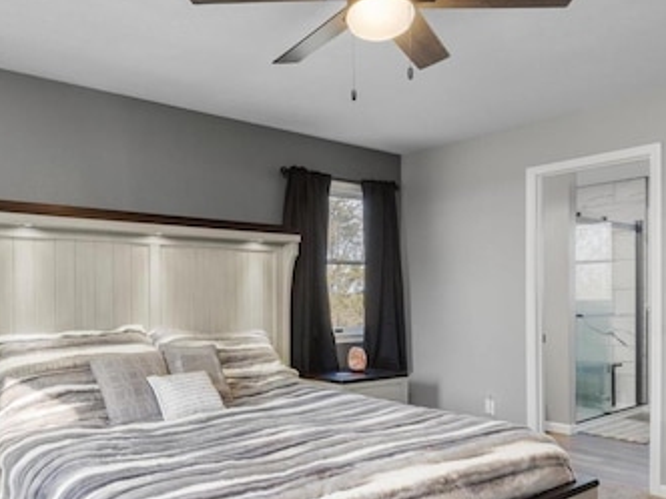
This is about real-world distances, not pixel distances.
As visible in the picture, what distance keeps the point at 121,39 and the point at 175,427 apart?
1.91 meters

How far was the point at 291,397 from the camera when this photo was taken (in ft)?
10.6

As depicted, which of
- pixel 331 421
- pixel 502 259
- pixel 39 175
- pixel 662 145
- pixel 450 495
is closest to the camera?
pixel 450 495

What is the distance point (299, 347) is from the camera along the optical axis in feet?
14.5

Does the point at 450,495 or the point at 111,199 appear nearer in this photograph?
the point at 450,495

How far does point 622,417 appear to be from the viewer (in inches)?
243

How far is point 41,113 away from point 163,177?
0.83 metres

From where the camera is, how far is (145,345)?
3190mm

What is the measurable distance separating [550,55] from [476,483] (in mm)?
2347

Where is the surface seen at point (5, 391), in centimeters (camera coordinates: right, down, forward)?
(-158, 68, 262)

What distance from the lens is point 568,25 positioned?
304 cm

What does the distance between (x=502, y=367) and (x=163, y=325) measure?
269 centimetres

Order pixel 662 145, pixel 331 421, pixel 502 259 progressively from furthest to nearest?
pixel 502 259, pixel 662 145, pixel 331 421

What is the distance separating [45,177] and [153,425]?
1675mm

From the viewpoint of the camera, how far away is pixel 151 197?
375 centimetres

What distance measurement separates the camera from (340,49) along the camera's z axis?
3.18 m

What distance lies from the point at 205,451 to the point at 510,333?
10.4 feet

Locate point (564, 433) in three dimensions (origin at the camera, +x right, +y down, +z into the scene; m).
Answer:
(2.05, 1.67, 5.43)

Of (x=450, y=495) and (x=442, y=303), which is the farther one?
(x=442, y=303)

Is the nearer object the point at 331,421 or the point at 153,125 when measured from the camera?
the point at 331,421

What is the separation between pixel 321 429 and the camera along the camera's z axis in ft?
8.06

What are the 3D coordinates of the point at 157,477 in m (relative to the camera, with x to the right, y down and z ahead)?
(-0.56, 0.73, 1.76)

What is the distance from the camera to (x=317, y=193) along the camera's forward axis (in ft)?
15.2
